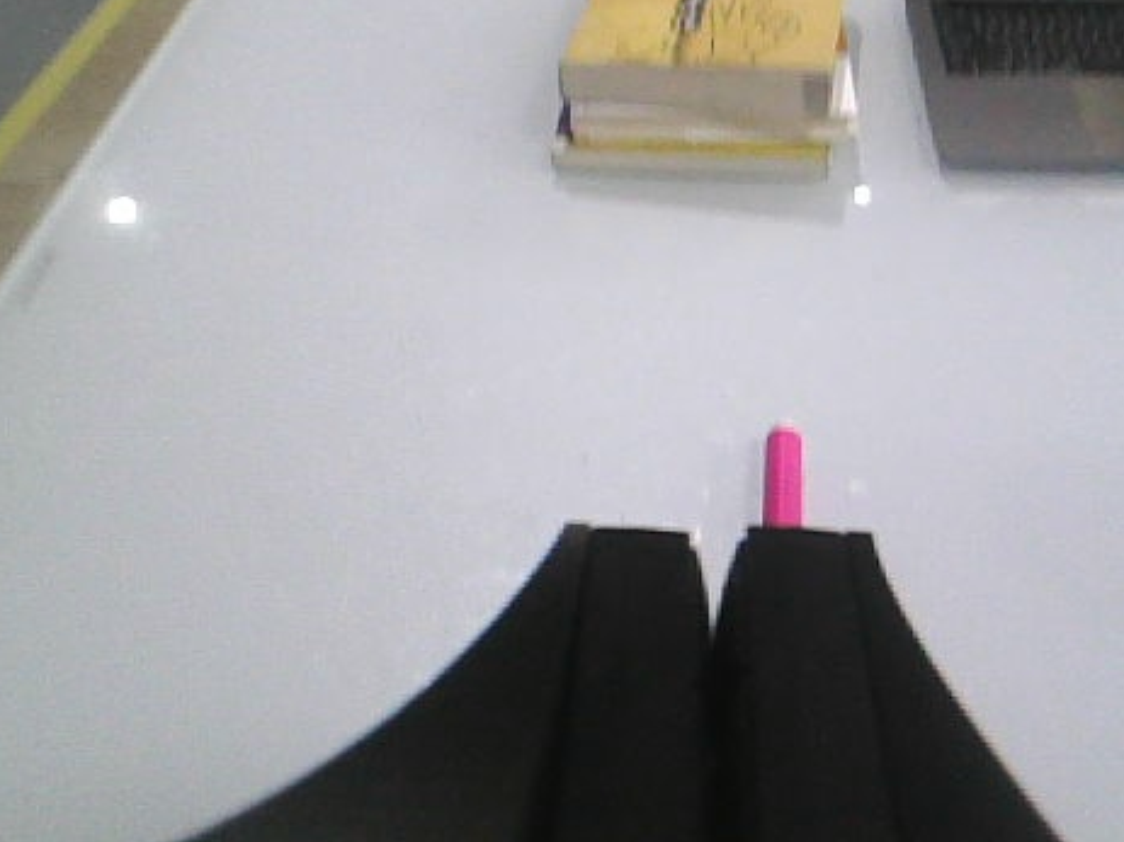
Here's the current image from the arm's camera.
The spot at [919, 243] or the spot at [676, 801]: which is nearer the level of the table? The spot at [919, 243]
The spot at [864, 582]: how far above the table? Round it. 30 cm
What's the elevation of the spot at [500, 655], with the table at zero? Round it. 31 cm
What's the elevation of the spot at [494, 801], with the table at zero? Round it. 32 cm
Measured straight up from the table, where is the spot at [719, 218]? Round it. 0 cm
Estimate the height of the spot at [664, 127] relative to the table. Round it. 3 cm
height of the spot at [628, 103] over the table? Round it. 4 cm
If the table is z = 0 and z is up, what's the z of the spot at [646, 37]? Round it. 6 cm
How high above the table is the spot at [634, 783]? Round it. 31 cm
